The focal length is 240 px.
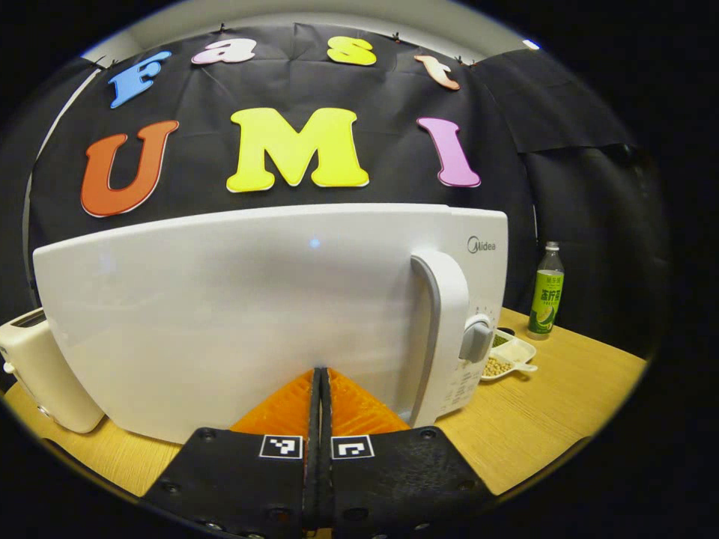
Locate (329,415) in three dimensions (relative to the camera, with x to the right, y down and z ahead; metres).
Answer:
(-0.010, 0.074, 0.088)

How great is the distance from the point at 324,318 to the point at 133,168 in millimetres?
617

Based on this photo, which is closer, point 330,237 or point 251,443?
point 251,443

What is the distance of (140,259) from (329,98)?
0.667 meters

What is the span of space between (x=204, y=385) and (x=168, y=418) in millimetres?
70

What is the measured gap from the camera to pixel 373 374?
145mm

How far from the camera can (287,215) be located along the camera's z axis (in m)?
0.110

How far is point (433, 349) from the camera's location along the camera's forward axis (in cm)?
12.5

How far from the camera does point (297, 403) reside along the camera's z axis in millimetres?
98

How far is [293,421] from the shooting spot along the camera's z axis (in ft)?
0.269

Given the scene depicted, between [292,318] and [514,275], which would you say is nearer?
[292,318]

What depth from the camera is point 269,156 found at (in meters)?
0.457

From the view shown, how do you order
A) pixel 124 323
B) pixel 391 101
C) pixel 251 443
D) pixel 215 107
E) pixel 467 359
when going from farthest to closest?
pixel 391 101 → pixel 215 107 → pixel 467 359 → pixel 124 323 → pixel 251 443

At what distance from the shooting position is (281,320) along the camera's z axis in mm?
120

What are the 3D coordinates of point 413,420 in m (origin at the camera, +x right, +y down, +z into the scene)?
(0.044, 0.122, 0.138)

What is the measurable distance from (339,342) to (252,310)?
0.054 m

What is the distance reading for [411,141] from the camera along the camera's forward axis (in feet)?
1.821

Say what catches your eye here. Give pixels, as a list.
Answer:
- toaster (45,370)
